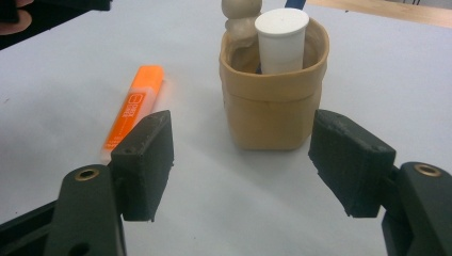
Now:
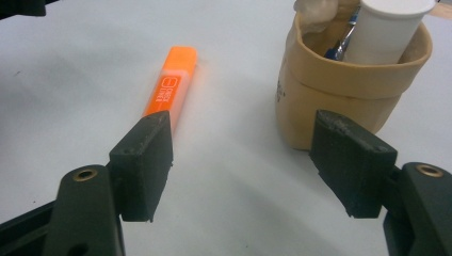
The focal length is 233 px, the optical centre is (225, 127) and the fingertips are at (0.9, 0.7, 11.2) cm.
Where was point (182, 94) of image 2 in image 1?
[147, 108]
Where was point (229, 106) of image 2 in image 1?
[190, 115]
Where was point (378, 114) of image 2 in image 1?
[301, 113]
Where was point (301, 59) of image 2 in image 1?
[224, 73]
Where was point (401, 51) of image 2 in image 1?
[300, 59]
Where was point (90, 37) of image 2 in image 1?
[71, 62]
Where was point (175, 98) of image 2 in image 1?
[139, 113]
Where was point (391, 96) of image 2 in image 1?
[303, 97]
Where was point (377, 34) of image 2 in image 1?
[273, 49]
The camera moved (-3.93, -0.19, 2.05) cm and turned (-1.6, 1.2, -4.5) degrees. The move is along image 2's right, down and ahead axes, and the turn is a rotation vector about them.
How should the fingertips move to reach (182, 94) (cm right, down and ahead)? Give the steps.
In image 1: (147, 108)
Lens distortion: small
With the camera's turn undone = (147, 108) rotated by (1.6, -1.2, 4.5) degrees = (143, 95)
Parallax in x = 143 − 182 = -39 px
Pixels from centre = 143 − 225 = -82 px
Depth = (focal length × move right − pixels from centre × move ahead) ÷ parallax = (233 × (-3.93) − (-82) × 2.05) ÷ (-39) = (-915.69 − (-168.1)) ÷ (-39) = -747.59 ÷ (-39) = 19.2 cm
Right of the camera = (x − centre x) × depth ÷ focal length = (182 − 225) × 19.2 ÷ 233 = -3.5 cm
Down from the camera = (y − centre y) × depth ÷ focal length = (94 − 127) × 19.2 ÷ 233 = -2.7 cm
Offset = (right, down, depth) − fingertips = (-3.5, -2.7, 19.2) − (0.9, 0.7, 11.2) = (-4.4, -3.4, 8.0) cm
Between the fingers? no
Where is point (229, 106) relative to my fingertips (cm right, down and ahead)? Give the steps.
In image 1: (190, 115)
Lens distortion: small
With the camera's turn undone = (190, 115) rotated by (1.6, -1.2, 4.5) degrees = (186, 106)
Parallax in x = 186 − 229 = -43 px
Pixels from centre = 186 − 225 = -39 px
Depth = (focal length × move right − pixels from centre × move ahead) ÷ parallax = (233 × (-3.93) − (-39) × 2.05) ÷ (-43) = (-915.69 − (-79.95)) ÷ (-43) = -835.74 ÷ (-43) = 19.4 cm
Right of the camera = (x − centre x) × depth ÷ focal length = (229 − 225) × 19.4 ÷ 233 = 0.3 cm
Down from the camera = (y − centre y) × depth ÷ focal length = (106 − 127) × 19.4 ÷ 233 = -1.7 cm
Offset = (right, down, depth) − fingertips = (0.3, -1.7, 19.4) − (0.9, 0.7, 11.2) = (-0.6, -2.4, 8.2) cm
Between the fingers? no
